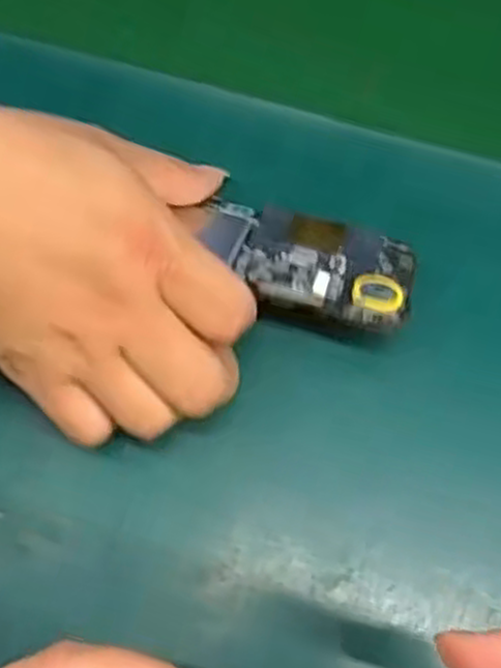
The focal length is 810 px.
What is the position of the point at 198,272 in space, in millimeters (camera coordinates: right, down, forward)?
(-19, -22, 296)

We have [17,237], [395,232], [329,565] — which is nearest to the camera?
[17,237]

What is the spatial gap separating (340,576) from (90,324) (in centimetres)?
14.0

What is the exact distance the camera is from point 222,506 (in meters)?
0.333

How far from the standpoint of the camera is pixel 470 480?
341mm

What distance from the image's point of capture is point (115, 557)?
1.064 ft

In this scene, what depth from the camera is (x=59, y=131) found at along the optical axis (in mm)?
291

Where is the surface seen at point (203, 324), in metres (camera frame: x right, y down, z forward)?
(-0.017, -0.003, 0.297)

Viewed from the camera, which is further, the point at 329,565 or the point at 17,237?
the point at 329,565

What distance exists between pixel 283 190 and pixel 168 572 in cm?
17.7

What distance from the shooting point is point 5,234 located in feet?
0.908

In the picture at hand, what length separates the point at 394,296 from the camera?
0.329 m

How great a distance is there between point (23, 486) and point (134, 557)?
2.07 inches

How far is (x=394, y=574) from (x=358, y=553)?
0.016 m

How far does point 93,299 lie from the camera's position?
0.288 meters

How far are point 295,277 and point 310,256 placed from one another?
1.6cm

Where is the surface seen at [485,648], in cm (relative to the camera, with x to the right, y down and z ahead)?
(6.2, 8.2, 20.9)

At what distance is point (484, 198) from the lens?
1.223ft

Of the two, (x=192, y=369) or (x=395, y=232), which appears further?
(x=395, y=232)

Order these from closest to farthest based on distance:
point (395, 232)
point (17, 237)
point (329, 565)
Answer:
point (17, 237), point (329, 565), point (395, 232)

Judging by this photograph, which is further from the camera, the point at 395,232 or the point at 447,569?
the point at 395,232

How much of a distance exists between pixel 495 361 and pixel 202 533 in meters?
0.147

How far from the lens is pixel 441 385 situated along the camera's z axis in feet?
1.165
